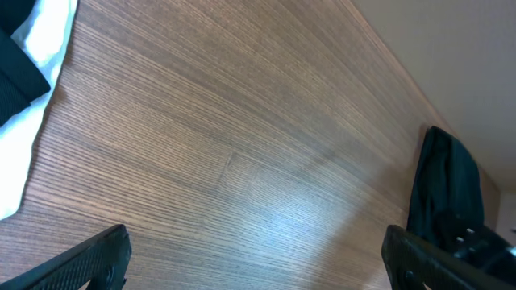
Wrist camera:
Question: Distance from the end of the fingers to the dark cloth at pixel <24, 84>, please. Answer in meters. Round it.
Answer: 0.17 meters.

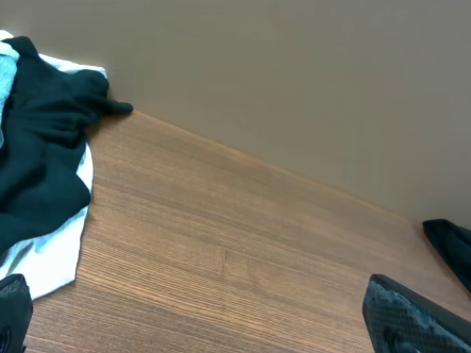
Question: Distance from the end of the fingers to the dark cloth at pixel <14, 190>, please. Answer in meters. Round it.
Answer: 0.24 meters.

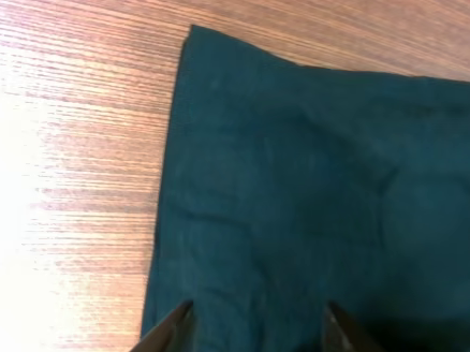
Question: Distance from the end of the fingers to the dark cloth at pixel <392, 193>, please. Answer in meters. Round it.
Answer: 0.24 meters.

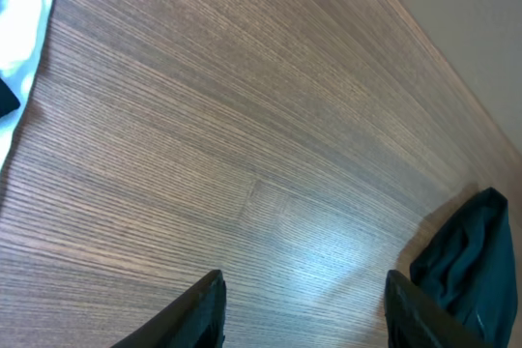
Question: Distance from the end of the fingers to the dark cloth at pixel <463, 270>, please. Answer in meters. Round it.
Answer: 0.42 meters.

